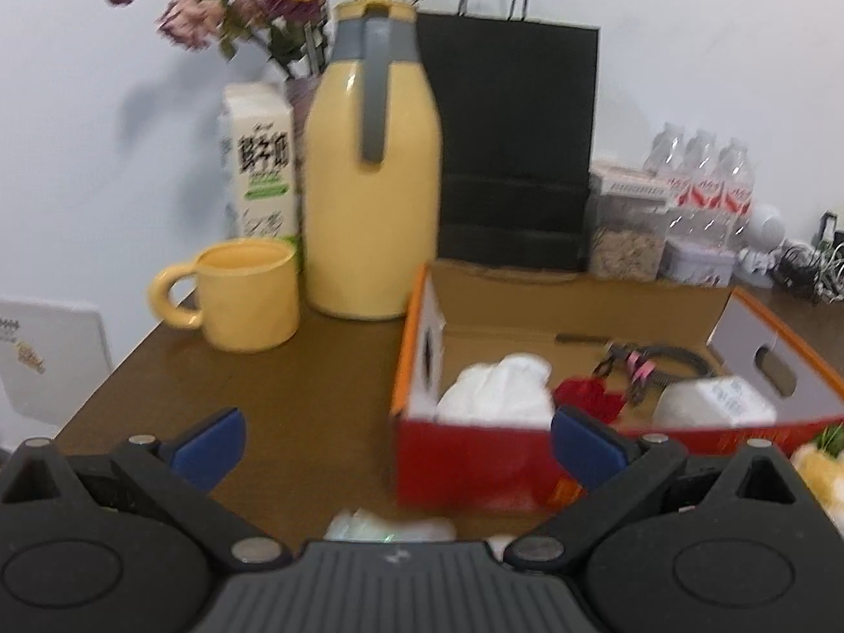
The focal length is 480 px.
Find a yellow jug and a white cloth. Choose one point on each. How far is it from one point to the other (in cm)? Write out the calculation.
Yellow jug: pixel (373, 196), depth: about 43.1 cm
White cloth: pixel (499, 393), depth: about 33.1 cm
Gap across the image: about 18.4 cm
Depth gap = 43.1 - 33.1 = 10.0 cm
Distance = sqrt(gap across the image^2 + depth gap^2) = sqrt(18.4^2 + 10.0^2) = 20.9 cm
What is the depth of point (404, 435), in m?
0.229
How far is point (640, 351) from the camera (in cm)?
40.2
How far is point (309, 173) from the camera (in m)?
0.452
